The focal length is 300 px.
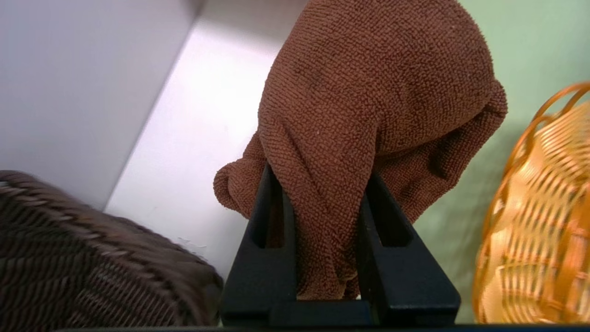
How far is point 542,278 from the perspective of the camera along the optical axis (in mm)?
176

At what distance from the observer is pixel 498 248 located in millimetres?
179

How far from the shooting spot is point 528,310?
174 mm

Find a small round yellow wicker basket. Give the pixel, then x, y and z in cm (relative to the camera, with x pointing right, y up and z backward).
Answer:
(544, 221), at (15.3, -3.3, -18.0)

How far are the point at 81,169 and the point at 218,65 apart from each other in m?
0.157

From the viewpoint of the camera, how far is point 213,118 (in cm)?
28.3

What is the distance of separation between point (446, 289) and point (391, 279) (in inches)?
0.47

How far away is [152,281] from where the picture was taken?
0.491ft

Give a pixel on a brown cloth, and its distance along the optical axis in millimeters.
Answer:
[378, 83], 87 millimeters

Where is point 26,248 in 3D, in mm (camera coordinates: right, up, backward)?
(-211, -63, -232)

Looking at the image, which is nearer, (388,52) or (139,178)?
(388,52)

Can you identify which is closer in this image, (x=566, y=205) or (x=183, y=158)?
(x=566, y=205)

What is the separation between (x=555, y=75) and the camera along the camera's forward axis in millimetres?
206

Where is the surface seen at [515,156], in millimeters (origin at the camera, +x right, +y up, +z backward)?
(125, 6, -166)

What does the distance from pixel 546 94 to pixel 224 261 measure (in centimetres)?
27.4

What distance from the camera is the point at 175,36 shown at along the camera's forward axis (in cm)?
29.5

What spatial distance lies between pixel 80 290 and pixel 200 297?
0.618ft

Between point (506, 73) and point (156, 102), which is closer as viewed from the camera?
point (506, 73)

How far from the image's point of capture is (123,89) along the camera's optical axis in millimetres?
268
